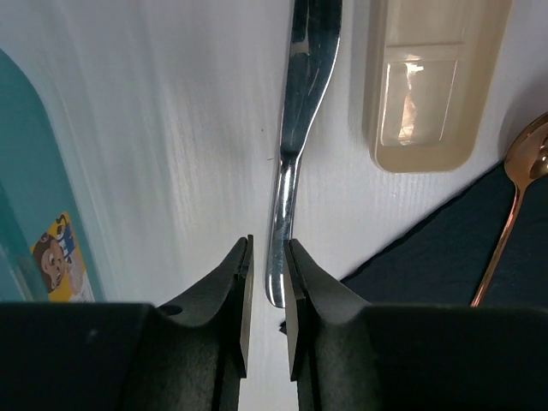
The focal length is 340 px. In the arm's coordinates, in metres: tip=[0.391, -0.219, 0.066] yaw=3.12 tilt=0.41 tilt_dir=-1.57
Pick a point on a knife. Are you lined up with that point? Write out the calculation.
Knife: pixel (291, 163)
Where the gripper would land: (268, 198)
Error right in the picture: about 0.013 m
Error up in the picture: about 0.022 m
Picture right, in the arm's axes = (cos(yaw), sin(yaw)) = (cos(3.12), sin(3.12)) = (-1.000, 0.022)
Picture up, in the arm's axes = (-sin(yaw), cos(yaw)) = (-0.022, -1.000)
Move = error right * picture right + error up * picture up = 0.013 * (-1.000, 0.022) + 0.022 * (-0.022, -1.000) = (-0.013, -0.022) m
Goal = tip + move = (0.391, -0.219) + (-0.013, -0.022) = (0.378, -0.241) m
Length of the move = sqrt((-0.013)^2 + (-0.022)^2) = 0.026 m
Lined up (within 0.02 m)? 0.026 >= 0.02, so no
